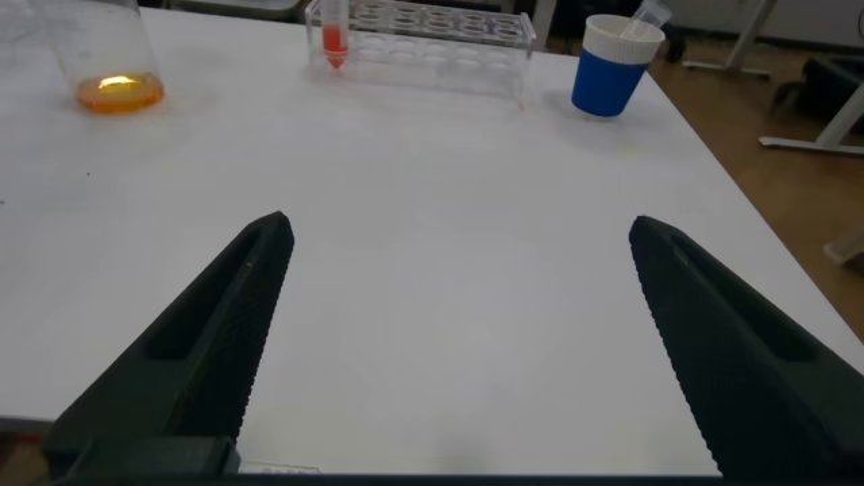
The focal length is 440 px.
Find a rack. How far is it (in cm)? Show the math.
Position in the image: (420, 27)
Edges: (350, 36), (530, 58)
Size in the image = √((530 − 350)² + (58 − 36)²) = 181 px
True size ≈ 20.1 cm
Depth = focal length × true size ÷ size in the image = 440 × 20.1 ÷ 181 = 48.9 cm
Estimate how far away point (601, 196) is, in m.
0.39
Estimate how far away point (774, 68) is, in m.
2.86
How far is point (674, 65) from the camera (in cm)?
271.9
